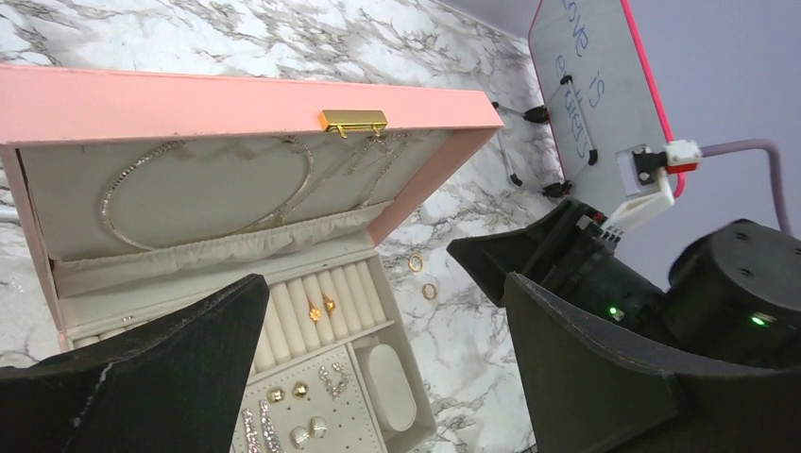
Is the gripper positioned left of the gold stud @ (301, 387)? Reply YES or NO.
NO

to line up with the box @ (195, 181), should the gripper go left or right?
left

Going sideways, which direction moves the gripper away from the lid @ (162, 162): right or left?
right

Judging by the image, which way, down or up, should the box @ (195, 181) go to reach the gold stud @ (301, 387)?
down

What vertical direction in the picture is the lid @ (162, 162) from the gold stud @ (301, 387), up or down?
up

Tell me whether the gold stud @ (301, 387) has to head closer to the camera or farther from the camera to reach the lid @ (162, 162).
closer

From the camera's point of view, does the gold stud @ (301, 387) need to move closer or farther to get to the box @ (195, 181)?
closer

